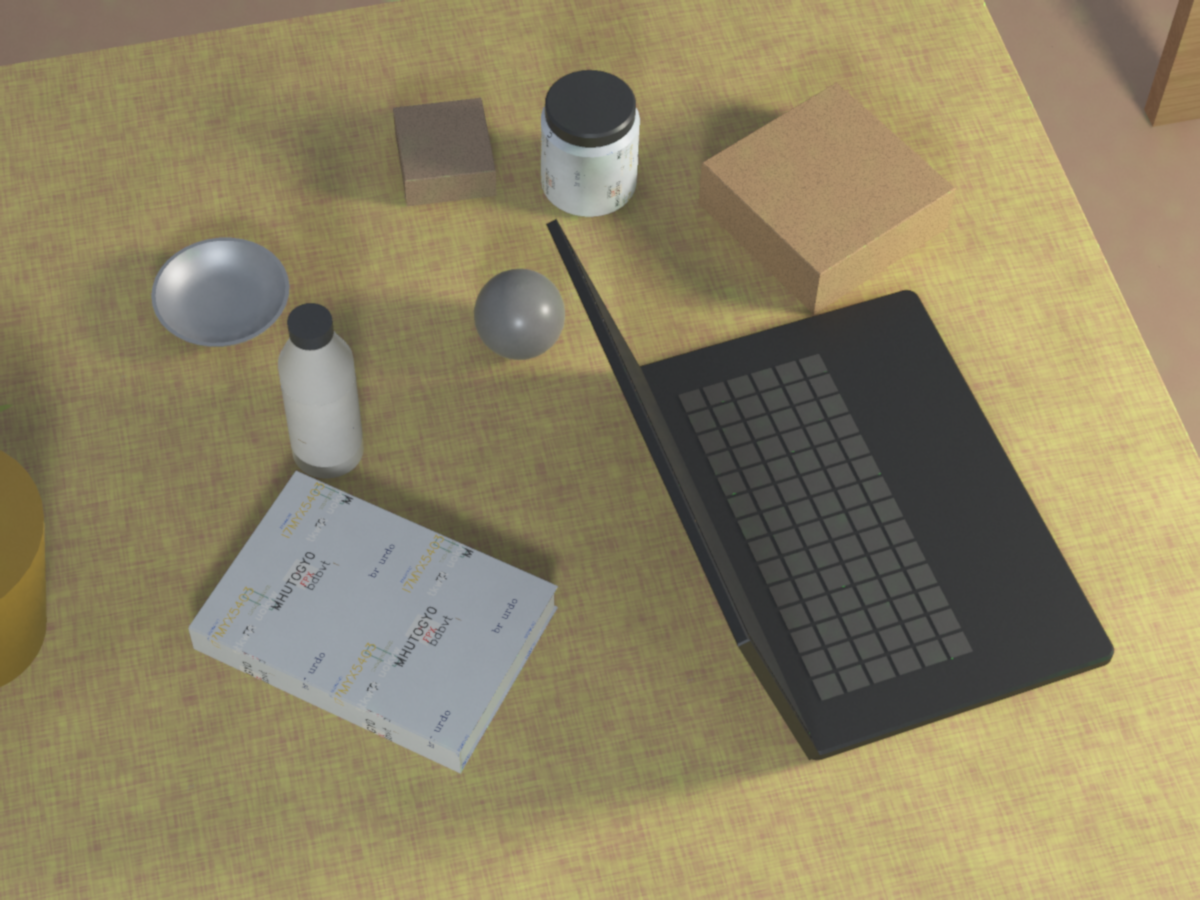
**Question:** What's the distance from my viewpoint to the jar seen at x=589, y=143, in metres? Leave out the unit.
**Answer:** 1.69

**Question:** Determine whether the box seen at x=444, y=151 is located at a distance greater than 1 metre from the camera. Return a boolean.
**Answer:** True

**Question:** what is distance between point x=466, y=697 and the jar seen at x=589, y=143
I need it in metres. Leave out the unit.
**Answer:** 0.44

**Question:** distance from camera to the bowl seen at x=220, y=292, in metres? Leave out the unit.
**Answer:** 1.71

